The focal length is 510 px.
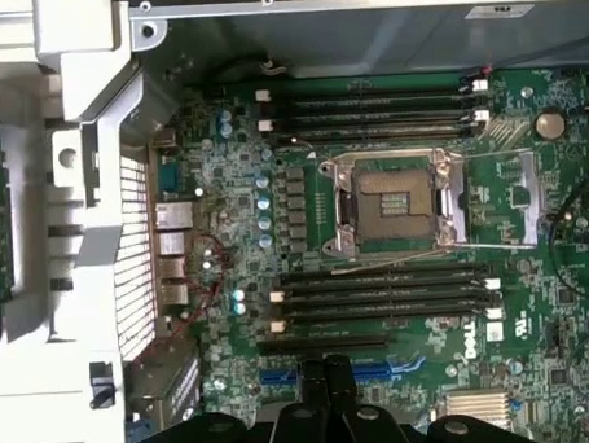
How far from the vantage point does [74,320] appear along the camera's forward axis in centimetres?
37.4

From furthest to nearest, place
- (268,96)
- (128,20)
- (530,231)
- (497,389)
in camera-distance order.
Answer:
(497,389) → (268,96) → (530,231) → (128,20)

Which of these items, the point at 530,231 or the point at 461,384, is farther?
the point at 461,384

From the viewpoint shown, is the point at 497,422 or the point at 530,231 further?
the point at 497,422

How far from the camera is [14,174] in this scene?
0.365 metres

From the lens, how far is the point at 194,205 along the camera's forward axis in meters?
0.342

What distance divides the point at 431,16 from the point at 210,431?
0.219 meters

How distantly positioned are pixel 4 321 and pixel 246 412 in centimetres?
17.4

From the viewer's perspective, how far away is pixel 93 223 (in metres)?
0.221

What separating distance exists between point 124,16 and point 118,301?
0.137m

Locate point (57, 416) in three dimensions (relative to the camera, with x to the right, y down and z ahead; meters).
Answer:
(-0.176, 0.145, 0.374)

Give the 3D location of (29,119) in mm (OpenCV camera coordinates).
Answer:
(-193, -74, 365)

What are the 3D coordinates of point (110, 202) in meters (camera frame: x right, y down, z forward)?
(-0.081, -0.008, 0.222)

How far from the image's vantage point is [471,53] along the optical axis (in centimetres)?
31.7

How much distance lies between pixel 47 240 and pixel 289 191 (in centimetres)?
18.3

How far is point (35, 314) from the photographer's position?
14.36 inches

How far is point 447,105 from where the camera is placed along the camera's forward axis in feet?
1.164

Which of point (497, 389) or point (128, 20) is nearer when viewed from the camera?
point (128, 20)

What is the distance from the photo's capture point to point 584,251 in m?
0.361

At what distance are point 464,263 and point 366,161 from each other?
0.324ft

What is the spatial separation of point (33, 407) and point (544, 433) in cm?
37.4

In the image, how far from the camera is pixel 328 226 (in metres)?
0.358

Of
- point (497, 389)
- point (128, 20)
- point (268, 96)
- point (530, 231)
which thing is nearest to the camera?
point (128, 20)
